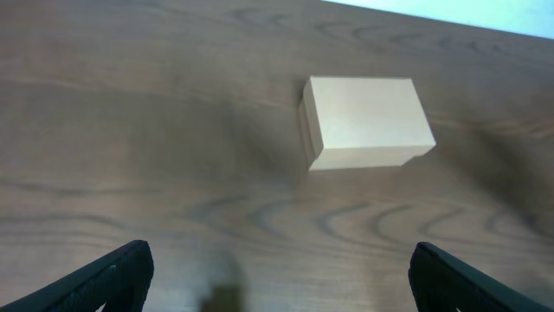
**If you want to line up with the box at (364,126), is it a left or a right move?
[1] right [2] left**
[1]

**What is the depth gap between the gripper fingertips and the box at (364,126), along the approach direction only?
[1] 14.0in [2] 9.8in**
[1]

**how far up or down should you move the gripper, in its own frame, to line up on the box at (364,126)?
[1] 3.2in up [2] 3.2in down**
[2]

